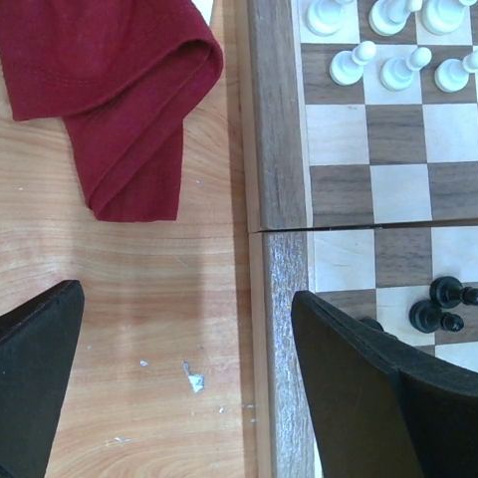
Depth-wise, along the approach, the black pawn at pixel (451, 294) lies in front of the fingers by 0.033 m.
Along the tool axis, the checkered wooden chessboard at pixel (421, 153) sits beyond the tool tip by 0.089 m.
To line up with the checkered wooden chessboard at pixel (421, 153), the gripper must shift right.
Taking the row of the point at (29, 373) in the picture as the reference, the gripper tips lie above it.
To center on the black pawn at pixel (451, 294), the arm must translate right.
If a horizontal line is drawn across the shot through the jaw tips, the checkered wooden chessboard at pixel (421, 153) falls above it.
